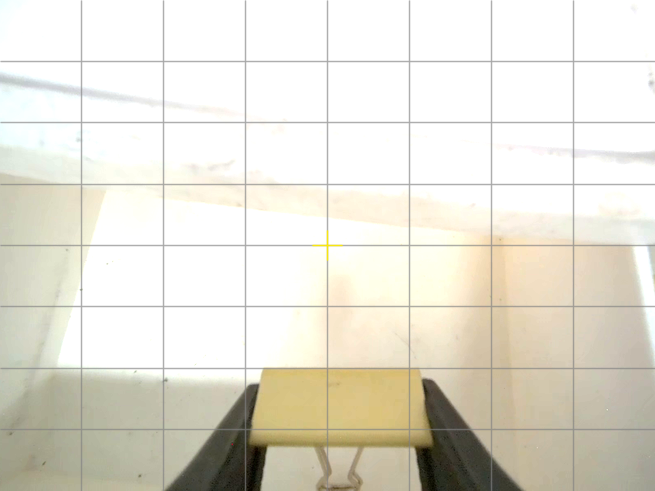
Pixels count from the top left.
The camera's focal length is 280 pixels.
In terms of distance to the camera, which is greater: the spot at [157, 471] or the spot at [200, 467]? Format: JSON {"value": "spot at [157, 471]"}
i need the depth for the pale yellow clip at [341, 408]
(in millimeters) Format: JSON {"value_mm": 77}
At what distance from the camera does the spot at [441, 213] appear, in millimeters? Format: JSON {"value_mm": 73}
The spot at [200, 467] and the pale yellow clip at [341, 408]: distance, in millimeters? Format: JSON {"value_mm": 35}
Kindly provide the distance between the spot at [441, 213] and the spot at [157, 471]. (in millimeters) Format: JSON {"value_mm": 158}
